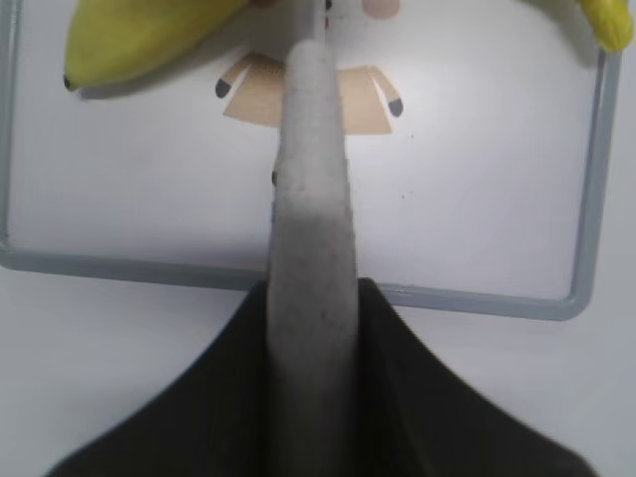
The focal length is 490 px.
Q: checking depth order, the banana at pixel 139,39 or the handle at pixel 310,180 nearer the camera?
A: the handle
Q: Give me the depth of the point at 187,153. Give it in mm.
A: 180 millimeters
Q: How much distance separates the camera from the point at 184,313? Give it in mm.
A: 191 millimeters
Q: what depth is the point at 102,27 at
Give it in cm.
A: 15.2 centimeters
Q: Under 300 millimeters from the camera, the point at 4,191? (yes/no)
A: yes
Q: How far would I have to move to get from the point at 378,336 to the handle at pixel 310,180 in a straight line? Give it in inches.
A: 1.3 inches
